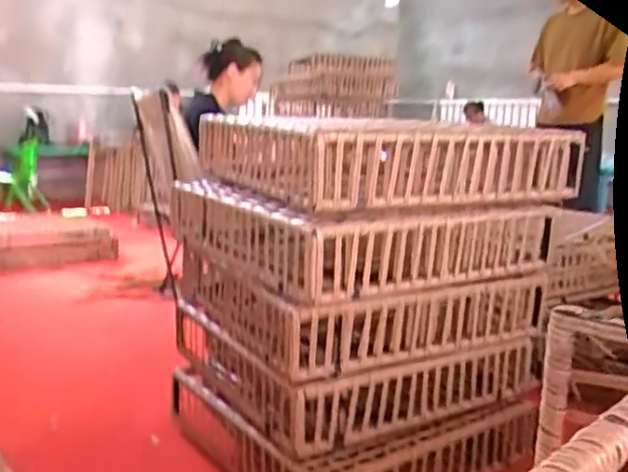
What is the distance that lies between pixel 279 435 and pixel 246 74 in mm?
1756

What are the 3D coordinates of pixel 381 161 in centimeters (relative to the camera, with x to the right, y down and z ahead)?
(11.5, -12.6, 109.4)

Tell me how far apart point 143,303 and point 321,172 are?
1792 millimetres

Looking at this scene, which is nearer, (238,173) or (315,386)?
(315,386)

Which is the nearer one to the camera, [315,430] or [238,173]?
[315,430]

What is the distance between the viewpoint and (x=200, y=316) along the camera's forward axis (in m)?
1.52

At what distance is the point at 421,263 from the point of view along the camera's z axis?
1173mm

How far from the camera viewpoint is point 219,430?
1518 mm

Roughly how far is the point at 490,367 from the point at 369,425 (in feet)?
1.07

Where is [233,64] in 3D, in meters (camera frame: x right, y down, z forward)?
(-0.315, -0.669, 2.524)

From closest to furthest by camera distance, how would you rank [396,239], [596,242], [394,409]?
[396,239] → [394,409] → [596,242]

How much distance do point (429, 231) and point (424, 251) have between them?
0.121 feet

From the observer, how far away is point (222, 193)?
140.1cm

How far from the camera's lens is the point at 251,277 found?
1.26 metres

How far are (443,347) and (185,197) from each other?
2.211 feet

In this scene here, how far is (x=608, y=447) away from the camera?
337 mm

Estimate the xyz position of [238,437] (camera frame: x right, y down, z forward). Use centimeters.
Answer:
(-17.4, 46.9, 149.8)

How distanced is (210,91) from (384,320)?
172.8 cm

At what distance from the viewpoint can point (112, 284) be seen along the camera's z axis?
282.1cm

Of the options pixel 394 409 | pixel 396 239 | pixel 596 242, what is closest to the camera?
pixel 396 239

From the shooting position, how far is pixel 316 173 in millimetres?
1094

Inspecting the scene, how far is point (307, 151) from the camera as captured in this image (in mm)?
1068

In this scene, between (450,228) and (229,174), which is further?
(229,174)
